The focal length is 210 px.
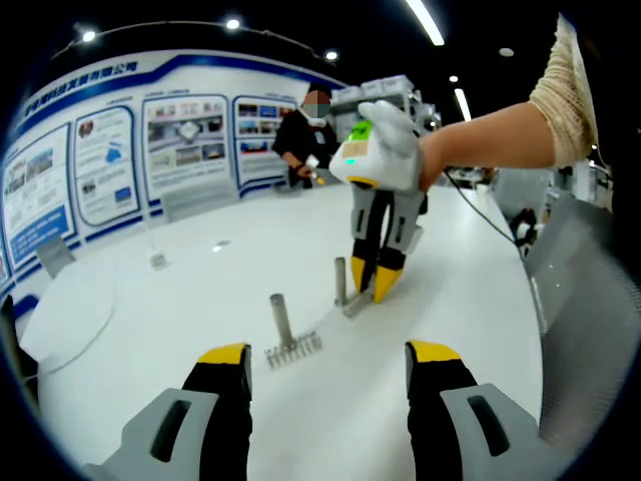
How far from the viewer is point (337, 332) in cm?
19.9

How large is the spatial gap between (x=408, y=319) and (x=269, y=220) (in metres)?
0.531

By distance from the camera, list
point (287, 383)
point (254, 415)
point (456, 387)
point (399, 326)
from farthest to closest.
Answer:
point (399, 326), point (287, 383), point (254, 415), point (456, 387)

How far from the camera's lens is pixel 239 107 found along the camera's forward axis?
1.877 meters

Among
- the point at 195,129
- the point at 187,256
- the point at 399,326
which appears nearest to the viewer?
the point at 399,326

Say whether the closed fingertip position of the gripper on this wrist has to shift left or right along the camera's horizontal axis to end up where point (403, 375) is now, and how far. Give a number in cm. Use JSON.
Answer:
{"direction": "right", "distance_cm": 6.1}

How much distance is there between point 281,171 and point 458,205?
7.364 feet

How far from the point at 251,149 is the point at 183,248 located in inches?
82.09

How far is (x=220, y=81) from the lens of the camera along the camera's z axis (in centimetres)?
158.7

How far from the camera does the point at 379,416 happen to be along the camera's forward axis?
11.0 centimetres

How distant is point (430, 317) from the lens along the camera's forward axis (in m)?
0.202

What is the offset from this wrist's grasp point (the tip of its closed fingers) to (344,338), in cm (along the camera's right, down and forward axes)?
(1.6, 3.1, 7.5)

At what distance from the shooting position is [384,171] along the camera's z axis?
0.158m

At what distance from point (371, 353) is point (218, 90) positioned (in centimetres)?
255.6

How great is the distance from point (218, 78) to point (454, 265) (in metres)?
2.602

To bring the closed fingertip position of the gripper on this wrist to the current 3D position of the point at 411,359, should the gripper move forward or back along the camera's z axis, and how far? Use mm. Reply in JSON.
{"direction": "back", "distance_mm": 29}

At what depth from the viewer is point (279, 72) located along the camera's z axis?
205.1cm

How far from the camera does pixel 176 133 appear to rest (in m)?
1.467

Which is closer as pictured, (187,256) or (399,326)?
(399,326)

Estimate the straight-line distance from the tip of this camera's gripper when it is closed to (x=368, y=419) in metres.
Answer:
0.068

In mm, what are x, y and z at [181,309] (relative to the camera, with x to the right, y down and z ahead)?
(-192, 86, 231)

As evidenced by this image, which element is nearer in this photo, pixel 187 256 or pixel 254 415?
pixel 254 415

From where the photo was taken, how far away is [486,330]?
0.538 feet

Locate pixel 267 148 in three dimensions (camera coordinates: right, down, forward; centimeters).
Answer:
(-67.9, -116.8, 231.7)

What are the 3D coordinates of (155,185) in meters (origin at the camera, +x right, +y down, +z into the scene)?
(-1.565, -0.555, 1.461)

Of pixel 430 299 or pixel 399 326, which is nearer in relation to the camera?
pixel 399 326

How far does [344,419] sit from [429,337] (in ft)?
0.375
